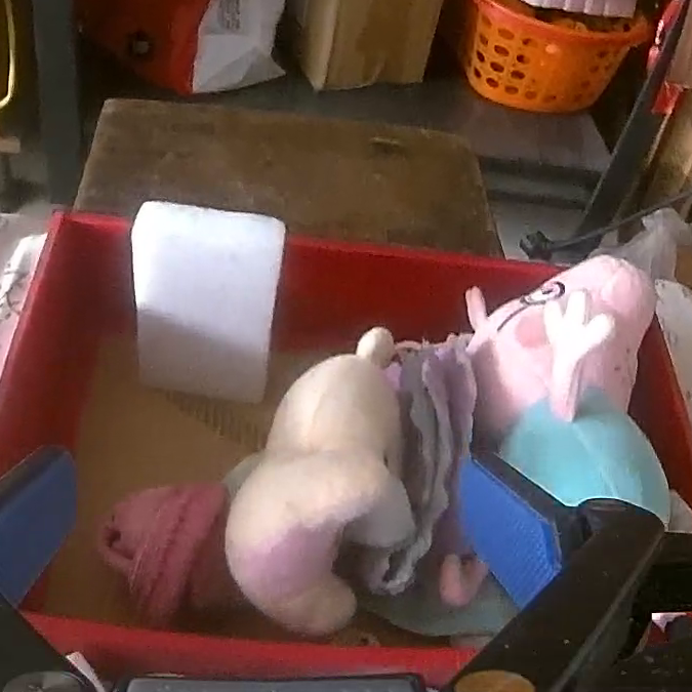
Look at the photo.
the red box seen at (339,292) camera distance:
36 centimetres
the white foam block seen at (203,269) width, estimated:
6 centimetres
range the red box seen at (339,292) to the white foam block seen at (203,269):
8 centimetres
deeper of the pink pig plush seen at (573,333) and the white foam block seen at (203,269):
the white foam block
